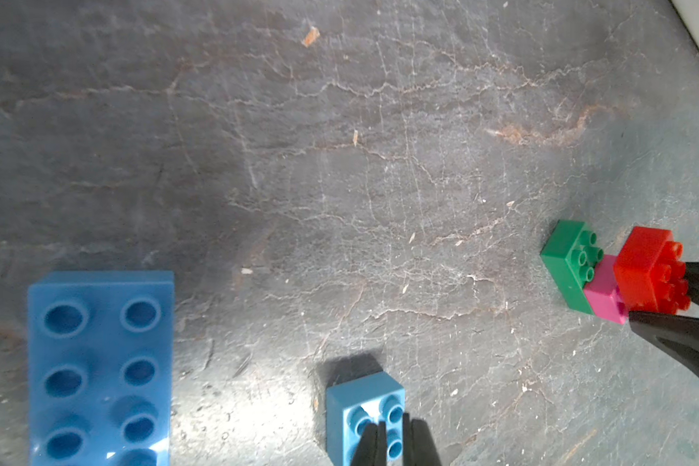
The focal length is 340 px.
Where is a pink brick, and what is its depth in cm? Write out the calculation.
Position in the image: (605, 300)
Edge pixels: (598, 262), (609, 320)
Apparent size = √((609 − 598)² + (320 − 262)²) = 59 px
Real size ≈ 3.8 cm
Depth = focal length × real size / apparent size = 340 × 3.8 / 59 = 21.9 cm
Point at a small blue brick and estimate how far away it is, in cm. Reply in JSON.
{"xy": [346, 409], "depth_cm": 14.2}
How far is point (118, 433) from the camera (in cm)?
9.7
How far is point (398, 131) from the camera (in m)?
0.160
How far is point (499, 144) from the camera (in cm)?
19.8
